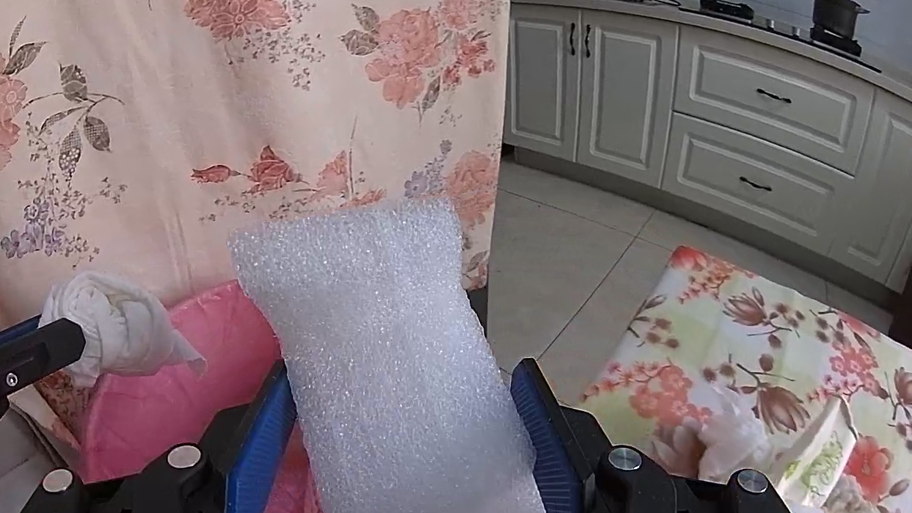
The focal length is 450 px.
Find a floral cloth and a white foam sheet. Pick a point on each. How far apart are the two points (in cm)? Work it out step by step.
Floral cloth: pixel (146, 14), depth ≈ 26.5 cm
White foam sheet: pixel (420, 448), depth ≈ 9.9 cm
Gap in the image plane ≈ 30.3 cm
Depth gap = 26.5 − 9.9 = 16.6 cm
Straight-line distance = √(gap in the image plane² + depth gap²) = √(30.3² + 16.6²) = 34.5 cm
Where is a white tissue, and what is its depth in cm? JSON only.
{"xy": [130, 335], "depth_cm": 16.3}
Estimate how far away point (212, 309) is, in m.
0.33
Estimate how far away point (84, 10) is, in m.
0.23
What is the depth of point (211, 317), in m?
0.33
